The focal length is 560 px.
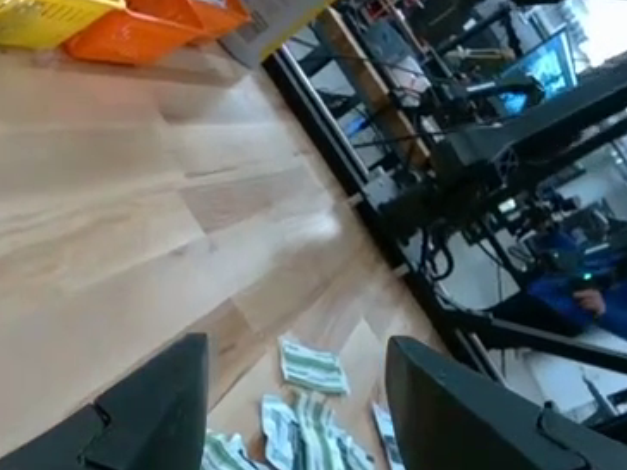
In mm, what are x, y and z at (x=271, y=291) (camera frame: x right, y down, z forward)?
(-33, 43, 420)

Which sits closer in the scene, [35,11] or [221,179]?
[35,11]

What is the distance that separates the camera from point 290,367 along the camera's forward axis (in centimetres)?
37.6

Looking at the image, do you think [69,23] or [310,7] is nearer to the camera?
[69,23]

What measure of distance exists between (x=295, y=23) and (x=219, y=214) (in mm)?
325

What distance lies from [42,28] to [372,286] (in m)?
0.425

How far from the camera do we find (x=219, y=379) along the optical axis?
30.8 cm

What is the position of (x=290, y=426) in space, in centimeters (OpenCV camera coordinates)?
(-1.5, 11.6, 33.3)

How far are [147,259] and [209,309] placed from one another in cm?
5.1

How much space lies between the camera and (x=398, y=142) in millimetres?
1749

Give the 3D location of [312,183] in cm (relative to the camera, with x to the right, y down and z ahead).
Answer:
(-0.3, -5.8, 65.0)

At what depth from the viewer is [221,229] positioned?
408mm

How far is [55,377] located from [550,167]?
643mm

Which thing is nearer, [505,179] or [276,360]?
[276,360]

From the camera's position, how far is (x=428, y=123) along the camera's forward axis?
1.825 meters

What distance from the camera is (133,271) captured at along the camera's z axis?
296mm

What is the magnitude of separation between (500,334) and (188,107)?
48.7cm

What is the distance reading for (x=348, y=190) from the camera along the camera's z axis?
74.8 cm

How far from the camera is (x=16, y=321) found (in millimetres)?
215

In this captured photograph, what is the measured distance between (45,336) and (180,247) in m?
0.133

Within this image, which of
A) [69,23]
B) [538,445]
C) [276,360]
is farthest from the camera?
[276,360]

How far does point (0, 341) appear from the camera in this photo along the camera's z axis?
20.4 cm

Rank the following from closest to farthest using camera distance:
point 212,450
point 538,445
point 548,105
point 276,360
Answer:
point 538,445
point 212,450
point 276,360
point 548,105
